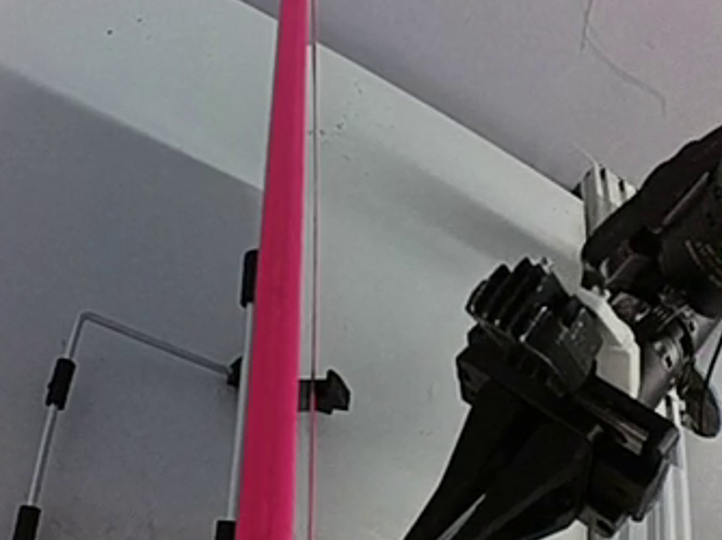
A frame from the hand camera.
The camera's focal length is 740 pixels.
Need to know the nearer one: pixel (x=346, y=402) or pixel (x=208, y=489).
pixel (x=208, y=489)

What distance separates pixel (x=37, y=459) from the camera?
34.3 centimetres

How far away does pixel (x=645, y=33) sit from the point where this was shot?
72.5 centimetres

